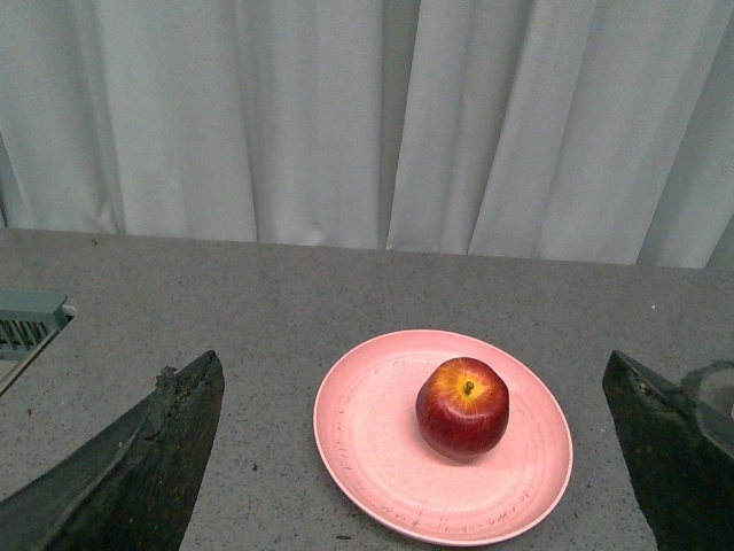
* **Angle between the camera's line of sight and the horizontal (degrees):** 33
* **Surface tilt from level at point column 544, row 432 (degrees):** 34
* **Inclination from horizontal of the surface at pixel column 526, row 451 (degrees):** 12
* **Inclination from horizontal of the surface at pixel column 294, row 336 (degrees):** 0
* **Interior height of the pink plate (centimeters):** 2
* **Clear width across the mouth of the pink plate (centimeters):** 21
